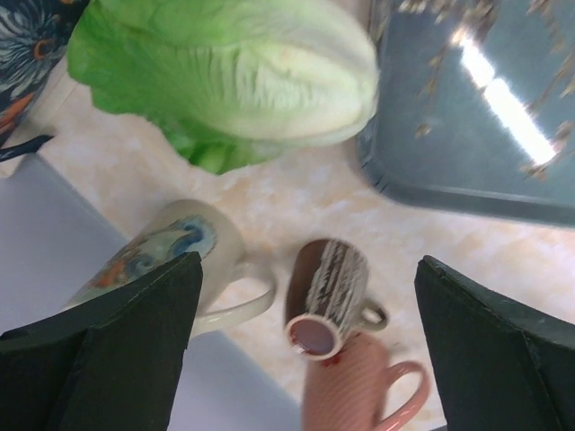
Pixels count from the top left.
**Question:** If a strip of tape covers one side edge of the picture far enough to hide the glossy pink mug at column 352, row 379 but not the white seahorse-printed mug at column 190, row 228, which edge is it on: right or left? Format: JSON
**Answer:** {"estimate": "right"}

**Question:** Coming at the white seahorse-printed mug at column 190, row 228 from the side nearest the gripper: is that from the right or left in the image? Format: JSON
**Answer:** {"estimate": "right"}

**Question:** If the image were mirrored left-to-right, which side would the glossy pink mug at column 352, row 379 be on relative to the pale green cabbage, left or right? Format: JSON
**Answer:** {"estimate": "left"}

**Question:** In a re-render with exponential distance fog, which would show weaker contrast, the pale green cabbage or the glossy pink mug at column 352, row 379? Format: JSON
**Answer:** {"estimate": "the glossy pink mug"}

